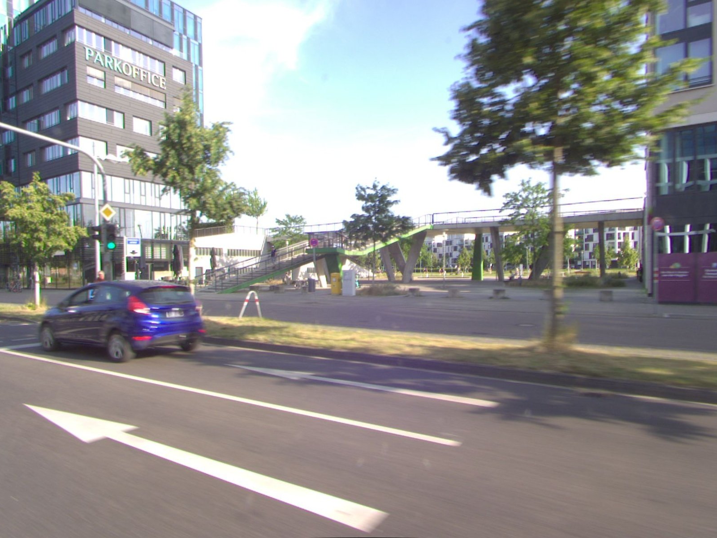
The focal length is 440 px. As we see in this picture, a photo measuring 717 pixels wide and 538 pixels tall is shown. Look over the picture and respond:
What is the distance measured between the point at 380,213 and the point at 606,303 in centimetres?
1437

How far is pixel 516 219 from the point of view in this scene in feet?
126

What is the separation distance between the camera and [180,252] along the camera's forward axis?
4630cm

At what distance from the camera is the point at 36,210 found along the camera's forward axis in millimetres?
17234

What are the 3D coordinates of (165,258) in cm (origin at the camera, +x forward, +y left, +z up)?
(4881, 2134, 111)

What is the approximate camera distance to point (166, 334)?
7.67 meters

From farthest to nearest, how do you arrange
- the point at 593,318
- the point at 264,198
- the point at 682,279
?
the point at 264,198 → the point at 682,279 → the point at 593,318

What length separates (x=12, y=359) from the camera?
8.17 m

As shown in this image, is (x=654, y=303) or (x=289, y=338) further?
(x=654, y=303)

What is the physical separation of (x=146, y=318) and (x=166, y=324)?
331 mm

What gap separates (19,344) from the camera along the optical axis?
1007cm

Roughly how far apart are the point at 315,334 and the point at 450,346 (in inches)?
129

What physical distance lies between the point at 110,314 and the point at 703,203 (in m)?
20.2

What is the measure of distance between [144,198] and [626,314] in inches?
1886

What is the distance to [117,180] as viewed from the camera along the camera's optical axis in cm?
4823

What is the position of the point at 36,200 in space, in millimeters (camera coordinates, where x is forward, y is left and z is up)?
(17664, 12774, 2624)

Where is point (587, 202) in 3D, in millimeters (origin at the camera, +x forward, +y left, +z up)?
(40595, -21193, 5918)

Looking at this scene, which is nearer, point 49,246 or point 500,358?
point 500,358

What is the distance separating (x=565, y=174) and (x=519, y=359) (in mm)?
3935

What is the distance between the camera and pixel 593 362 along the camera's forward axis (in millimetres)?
6930

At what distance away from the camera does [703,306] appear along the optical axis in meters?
16.9

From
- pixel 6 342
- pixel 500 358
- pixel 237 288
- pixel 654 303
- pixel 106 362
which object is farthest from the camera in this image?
pixel 237 288

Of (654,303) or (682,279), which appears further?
(654,303)
